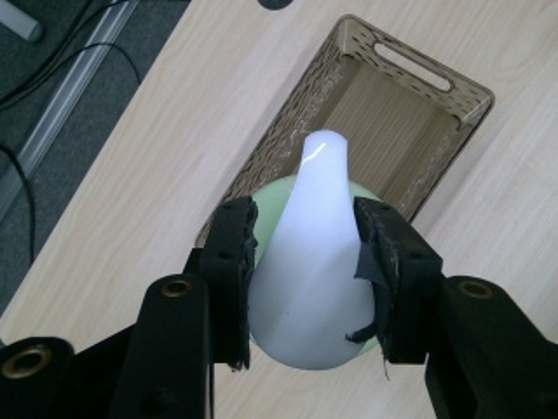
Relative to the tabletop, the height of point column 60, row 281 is 0.000 m.
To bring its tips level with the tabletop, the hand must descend 0.308 m.
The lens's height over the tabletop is 0.422 m.
